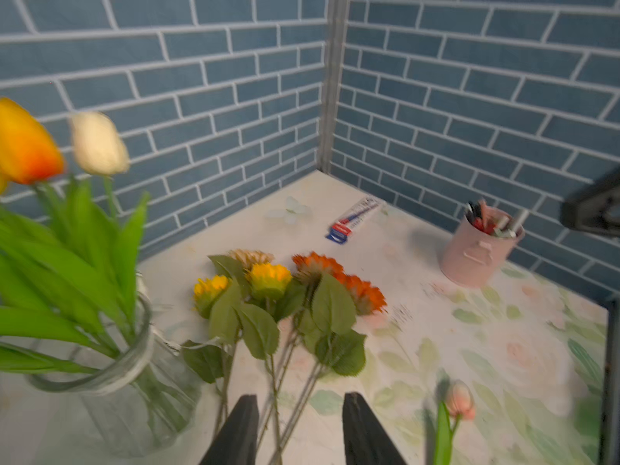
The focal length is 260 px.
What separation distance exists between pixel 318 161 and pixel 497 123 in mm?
467

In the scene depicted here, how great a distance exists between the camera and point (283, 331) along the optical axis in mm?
413

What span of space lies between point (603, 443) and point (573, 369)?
3.70 inches

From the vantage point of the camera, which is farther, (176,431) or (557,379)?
(557,379)

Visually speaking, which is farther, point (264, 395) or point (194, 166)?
point (194, 166)

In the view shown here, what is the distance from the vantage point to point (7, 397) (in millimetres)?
313

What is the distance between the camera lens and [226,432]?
0.229ft

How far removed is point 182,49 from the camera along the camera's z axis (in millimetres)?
436

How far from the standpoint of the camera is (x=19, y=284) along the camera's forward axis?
18.2cm

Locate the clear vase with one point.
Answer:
(124, 386)

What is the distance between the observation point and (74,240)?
189 millimetres

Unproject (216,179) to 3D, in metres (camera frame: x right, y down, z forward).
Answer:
(-0.216, -0.112, 0.595)

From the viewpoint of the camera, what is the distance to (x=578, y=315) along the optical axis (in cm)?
48.8

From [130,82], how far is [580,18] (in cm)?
69.0

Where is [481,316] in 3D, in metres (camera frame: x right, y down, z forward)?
(0.304, 0.140, 0.469)

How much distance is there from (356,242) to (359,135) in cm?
33.1

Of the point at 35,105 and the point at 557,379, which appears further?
the point at 557,379

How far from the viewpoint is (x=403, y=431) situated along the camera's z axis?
32.8 cm
